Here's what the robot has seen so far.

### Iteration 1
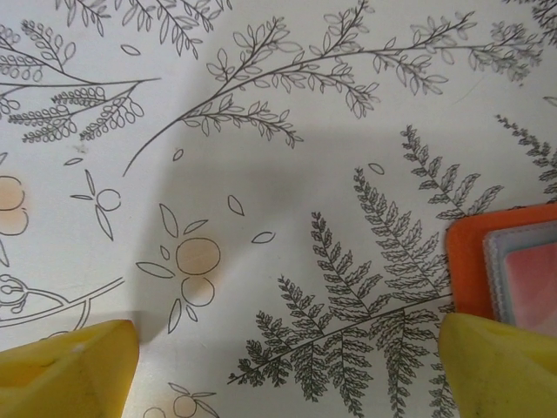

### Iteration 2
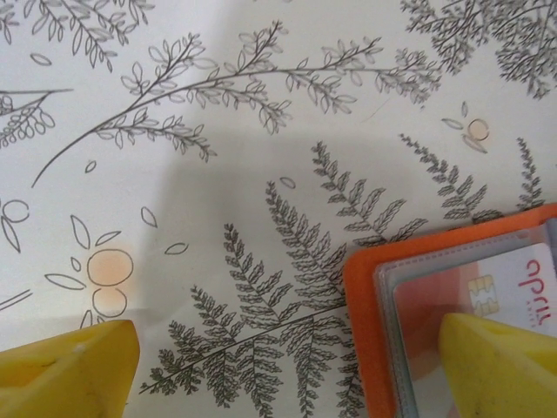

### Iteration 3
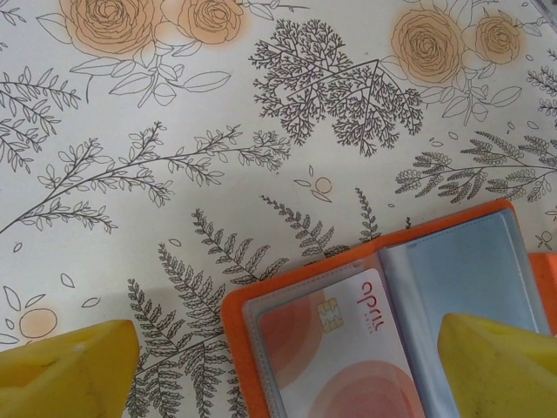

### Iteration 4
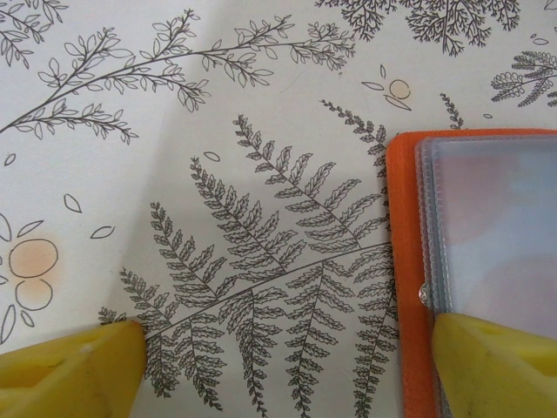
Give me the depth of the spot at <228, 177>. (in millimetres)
105 mm.
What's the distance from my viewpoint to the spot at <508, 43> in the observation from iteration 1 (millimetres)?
103 mm.
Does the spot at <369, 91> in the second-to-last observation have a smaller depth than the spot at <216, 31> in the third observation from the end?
No.
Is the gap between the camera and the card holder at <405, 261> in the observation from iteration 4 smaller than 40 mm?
No.
